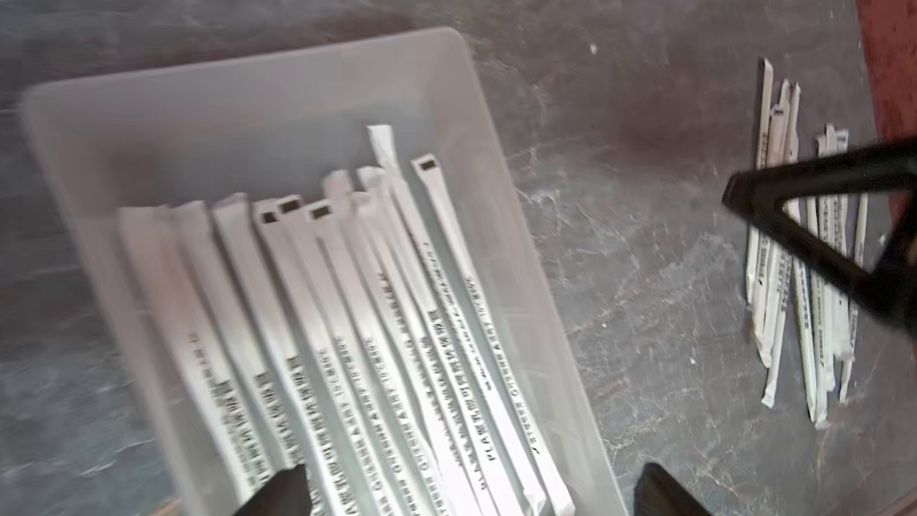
(1) how do i move the hand so it points straight at the translucent storage box @ (177, 135), left/right and up/down
Use mm.
Solution: 144 mm left, then 52 mm up
(2) how far ahead of the gripper tips is the translucent storage box @ (177, 135) along its axis
Use mm.
Solution: 138 mm
